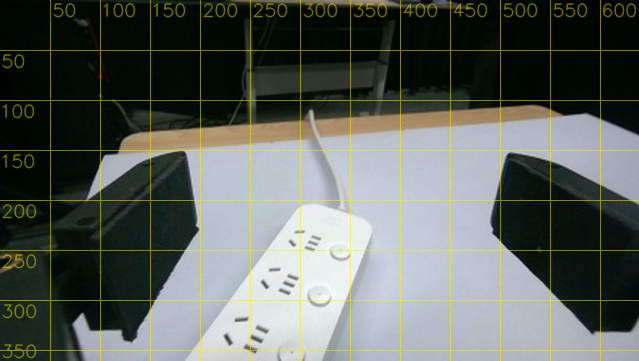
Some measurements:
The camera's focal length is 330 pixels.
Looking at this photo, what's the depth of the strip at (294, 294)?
21.3 cm.
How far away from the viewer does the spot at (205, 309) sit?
23.5 cm.
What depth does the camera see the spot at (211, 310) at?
23.5 cm.
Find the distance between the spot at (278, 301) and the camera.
20.8 cm.
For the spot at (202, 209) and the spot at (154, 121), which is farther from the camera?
The spot at (154, 121).
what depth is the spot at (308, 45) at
226.7 cm.
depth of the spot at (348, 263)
24.0 cm.
